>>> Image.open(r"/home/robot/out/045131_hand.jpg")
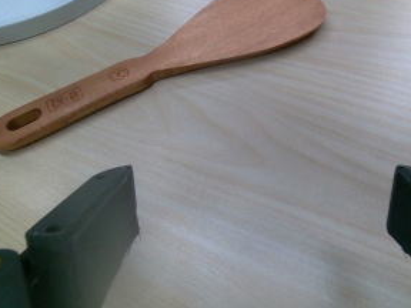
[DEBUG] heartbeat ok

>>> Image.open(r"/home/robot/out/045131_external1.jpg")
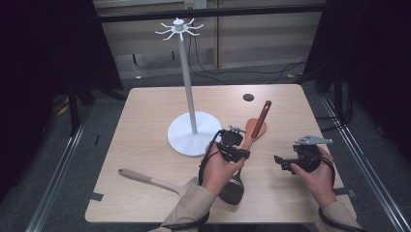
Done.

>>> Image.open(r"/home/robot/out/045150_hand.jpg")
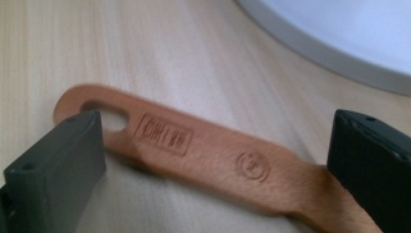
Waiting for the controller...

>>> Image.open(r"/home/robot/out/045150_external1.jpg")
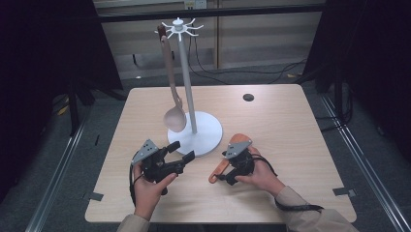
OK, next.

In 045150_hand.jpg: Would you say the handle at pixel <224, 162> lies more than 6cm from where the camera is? yes
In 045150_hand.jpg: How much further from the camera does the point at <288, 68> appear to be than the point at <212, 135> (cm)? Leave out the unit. 2.8
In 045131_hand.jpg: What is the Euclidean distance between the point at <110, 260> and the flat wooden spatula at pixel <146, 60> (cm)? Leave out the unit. 14.1
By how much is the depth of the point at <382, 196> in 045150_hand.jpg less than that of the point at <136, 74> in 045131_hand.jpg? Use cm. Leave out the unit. 11.5
